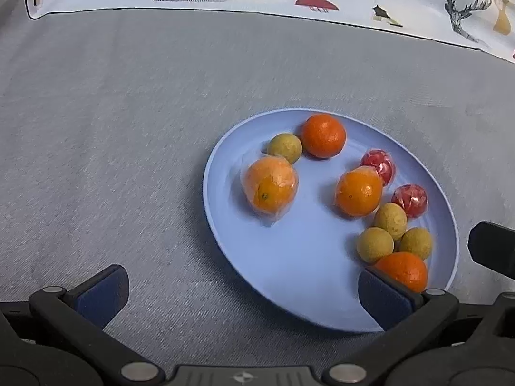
Q1. Pushing a blind up over this picture from the bottom, which disappears first: the orange fruit seen at [323, 135] or the speckled yellow fruit seen at [374, 244]?
[A] the orange fruit
[B] the speckled yellow fruit
A1. [B]

Q2. If the camera pans right, does the speckled yellow fruit seen at [374, 244] leave the frame earlier or later than whatever is at the centre right now?
[A] earlier
[B] later
A2. [B]

Q3. Moving your eyes downward from the top of the picture, which do you hit first: the speckled yellow fruit seen at [374, 244] or the orange fruit seen at [323, 135]?
[A] the orange fruit
[B] the speckled yellow fruit
A3. [A]

Q4. Which half of a non-mirrored copy of this photo contains the speckled yellow fruit seen at [374, 244], right or left?
[A] right
[B] left
A4. [A]

